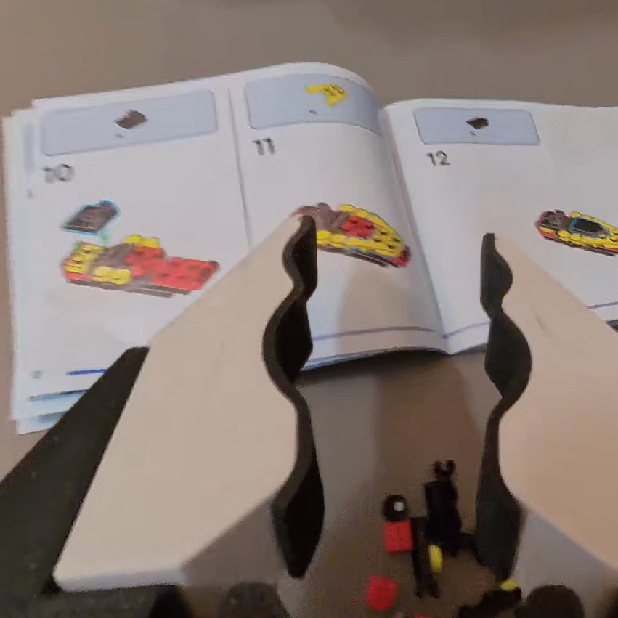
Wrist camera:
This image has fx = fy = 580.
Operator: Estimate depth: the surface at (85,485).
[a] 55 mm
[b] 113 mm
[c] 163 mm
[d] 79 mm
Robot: [d]
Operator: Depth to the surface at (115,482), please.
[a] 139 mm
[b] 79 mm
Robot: [b]
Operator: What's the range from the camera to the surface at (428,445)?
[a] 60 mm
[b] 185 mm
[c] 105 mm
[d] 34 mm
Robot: [b]
